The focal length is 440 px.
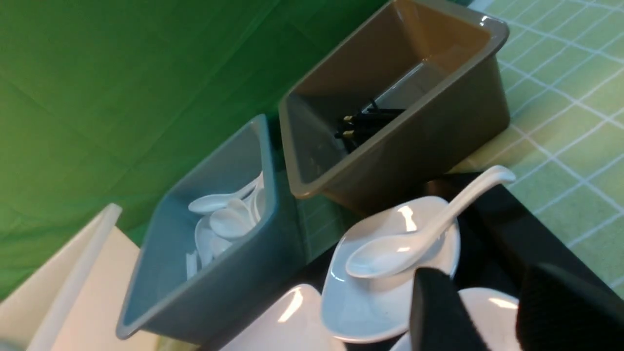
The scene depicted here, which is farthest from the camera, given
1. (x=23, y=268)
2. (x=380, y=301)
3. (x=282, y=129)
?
(x=23, y=268)

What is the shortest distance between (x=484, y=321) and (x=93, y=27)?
1.785ft

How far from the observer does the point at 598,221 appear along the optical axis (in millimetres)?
268

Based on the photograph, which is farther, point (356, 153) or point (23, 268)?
point (23, 268)

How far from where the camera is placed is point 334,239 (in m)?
0.444

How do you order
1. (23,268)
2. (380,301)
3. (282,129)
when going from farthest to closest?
(23,268)
(282,129)
(380,301)

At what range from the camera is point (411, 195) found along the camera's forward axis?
0.389 m

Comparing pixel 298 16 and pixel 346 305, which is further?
pixel 298 16

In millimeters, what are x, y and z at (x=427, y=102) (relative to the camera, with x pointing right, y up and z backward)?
(79, 60, -327)

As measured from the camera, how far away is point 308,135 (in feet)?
1.677

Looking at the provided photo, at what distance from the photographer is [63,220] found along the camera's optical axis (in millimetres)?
694

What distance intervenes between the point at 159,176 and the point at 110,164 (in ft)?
0.226

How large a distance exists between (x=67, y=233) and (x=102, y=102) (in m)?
0.244

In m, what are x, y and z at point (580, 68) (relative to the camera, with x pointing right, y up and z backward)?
(0.211, 0.094, -0.361)

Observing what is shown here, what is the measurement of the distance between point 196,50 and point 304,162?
0.834ft

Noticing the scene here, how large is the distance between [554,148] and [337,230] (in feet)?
0.696

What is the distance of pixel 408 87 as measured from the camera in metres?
0.555

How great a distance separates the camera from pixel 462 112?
1.152 ft

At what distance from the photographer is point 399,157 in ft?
1.198

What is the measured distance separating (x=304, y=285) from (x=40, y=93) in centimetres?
45.4

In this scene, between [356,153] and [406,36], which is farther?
[406,36]

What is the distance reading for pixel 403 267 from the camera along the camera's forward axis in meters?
0.336

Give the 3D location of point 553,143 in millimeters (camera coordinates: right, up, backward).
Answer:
(173, 30, -332)
